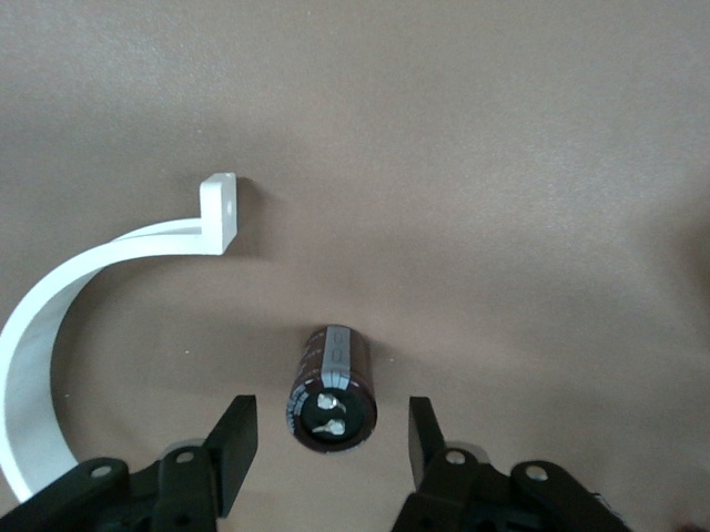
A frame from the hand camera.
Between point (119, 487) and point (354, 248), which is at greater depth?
point (354, 248)
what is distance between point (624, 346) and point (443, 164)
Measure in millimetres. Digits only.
112
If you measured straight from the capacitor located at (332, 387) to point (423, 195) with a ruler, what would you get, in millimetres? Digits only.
80
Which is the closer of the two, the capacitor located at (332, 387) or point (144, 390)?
capacitor located at (332, 387)
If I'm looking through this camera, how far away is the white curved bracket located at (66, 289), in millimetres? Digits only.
151
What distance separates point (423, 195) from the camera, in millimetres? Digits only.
167
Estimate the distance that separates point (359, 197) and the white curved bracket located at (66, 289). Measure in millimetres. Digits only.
111
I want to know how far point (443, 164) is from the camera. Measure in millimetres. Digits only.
164
